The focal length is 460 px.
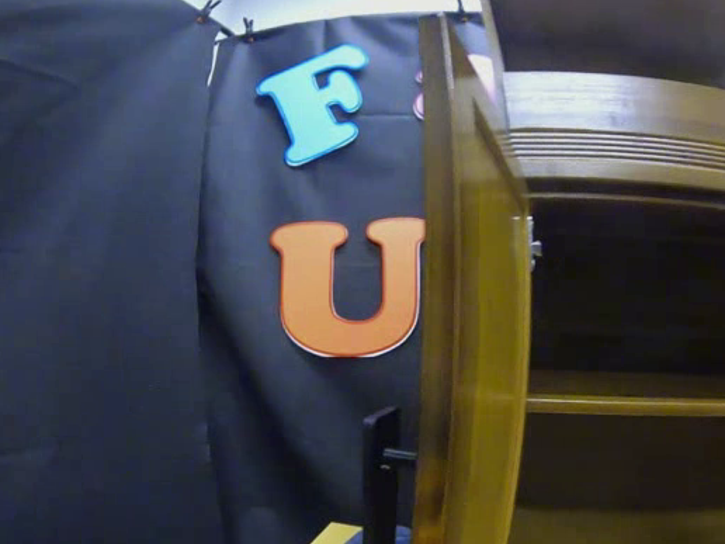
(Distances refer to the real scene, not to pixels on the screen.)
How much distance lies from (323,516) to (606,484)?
577 millimetres

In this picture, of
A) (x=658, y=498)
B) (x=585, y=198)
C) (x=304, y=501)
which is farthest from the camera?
(x=304, y=501)

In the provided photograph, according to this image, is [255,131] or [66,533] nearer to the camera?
[66,533]

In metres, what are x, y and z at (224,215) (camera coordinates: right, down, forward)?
(-0.274, -0.136, 0.872)

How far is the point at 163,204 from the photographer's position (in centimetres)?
76.7

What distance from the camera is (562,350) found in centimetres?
64.8

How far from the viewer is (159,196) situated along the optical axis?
0.761 metres

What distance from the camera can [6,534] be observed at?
15.60 inches

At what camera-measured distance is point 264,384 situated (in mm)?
830

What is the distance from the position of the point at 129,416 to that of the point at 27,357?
0.700ft

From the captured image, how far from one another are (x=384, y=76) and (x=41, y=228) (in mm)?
761

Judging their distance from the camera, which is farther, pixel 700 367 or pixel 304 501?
pixel 304 501

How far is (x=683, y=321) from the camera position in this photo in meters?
0.592

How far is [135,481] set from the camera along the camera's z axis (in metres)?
0.610

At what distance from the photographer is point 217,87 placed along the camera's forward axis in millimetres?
947

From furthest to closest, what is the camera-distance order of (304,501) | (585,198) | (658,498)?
(304,501) → (658,498) → (585,198)

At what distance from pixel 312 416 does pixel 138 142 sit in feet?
2.238

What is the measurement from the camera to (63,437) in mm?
529

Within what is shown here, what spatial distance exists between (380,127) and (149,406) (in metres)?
0.750

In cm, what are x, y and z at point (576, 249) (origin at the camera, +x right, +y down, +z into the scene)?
(33.2, -5.3, 65.2)

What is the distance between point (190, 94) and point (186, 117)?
6.6 centimetres

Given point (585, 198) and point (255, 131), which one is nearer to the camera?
point (585, 198)

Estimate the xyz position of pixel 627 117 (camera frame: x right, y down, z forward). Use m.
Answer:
(0.253, -0.189, 0.367)
